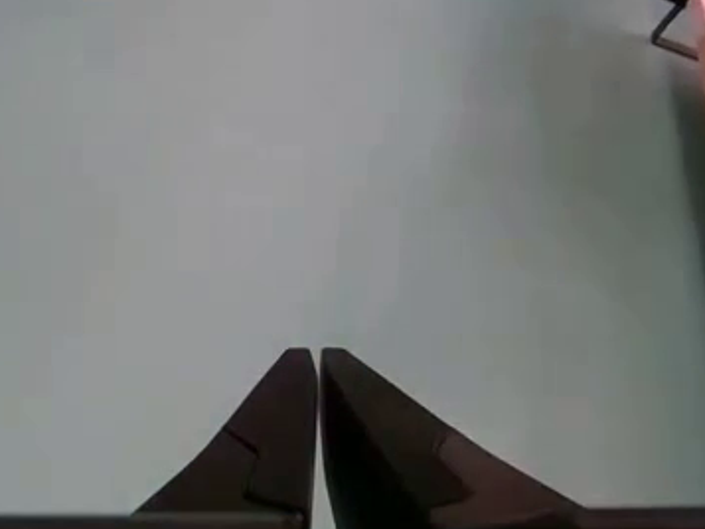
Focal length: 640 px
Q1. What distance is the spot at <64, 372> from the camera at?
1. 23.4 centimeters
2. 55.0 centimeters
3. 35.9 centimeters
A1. 1. 23.4 centimeters

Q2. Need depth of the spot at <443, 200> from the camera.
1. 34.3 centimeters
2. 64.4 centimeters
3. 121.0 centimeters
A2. 1. 34.3 centimeters

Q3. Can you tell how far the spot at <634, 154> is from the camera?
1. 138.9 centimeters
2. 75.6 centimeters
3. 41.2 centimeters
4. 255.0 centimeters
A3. 3. 41.2 centimeters

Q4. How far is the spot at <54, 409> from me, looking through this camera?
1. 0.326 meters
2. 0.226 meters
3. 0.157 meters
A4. 2. 0.226 meters

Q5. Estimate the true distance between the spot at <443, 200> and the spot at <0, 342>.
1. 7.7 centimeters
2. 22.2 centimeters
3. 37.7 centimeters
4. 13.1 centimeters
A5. 2. 22.2 centimeters

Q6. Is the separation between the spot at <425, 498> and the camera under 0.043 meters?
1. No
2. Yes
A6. 1. No

